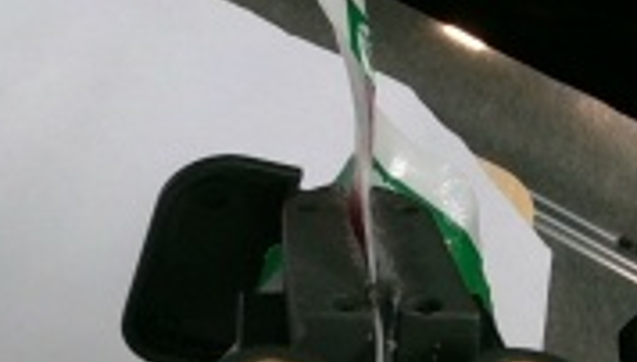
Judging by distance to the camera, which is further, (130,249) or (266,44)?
(266,44)

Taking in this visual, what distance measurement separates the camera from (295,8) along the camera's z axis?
1511 mm

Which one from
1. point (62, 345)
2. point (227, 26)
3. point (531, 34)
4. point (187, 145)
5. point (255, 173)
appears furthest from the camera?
point (531, 34)

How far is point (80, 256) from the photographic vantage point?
1.085ft

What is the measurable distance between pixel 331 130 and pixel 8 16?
0.180m

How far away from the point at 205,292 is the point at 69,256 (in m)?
0.152

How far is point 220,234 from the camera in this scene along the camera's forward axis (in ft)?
0.618

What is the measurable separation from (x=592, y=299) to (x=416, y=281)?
1340 mm

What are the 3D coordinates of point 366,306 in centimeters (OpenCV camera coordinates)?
(0.5, 1.4, 8.5)

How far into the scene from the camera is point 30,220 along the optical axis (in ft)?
1.090

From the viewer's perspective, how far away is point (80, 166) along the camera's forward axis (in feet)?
1.174

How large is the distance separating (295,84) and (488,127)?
113.3 cm

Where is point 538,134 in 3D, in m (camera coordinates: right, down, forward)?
(0.433, -0.092, 1.561)

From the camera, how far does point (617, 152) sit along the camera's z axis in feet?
5.322

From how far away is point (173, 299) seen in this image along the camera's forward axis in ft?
0.650

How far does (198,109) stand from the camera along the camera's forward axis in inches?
15.90

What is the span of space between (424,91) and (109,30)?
1144 mm

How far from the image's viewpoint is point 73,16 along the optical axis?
0.410 m

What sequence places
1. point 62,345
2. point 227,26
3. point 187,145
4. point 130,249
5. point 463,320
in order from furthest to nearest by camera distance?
point 227,26 > point 187,145 > point 130,249 > point 62,345 > point 463,320

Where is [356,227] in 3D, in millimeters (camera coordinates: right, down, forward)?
(5, 7, 109)

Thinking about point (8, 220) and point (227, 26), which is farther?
point (227, 26)

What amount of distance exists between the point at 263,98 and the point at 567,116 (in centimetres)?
132.7

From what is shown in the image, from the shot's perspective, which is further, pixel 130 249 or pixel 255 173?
pixel 130 249
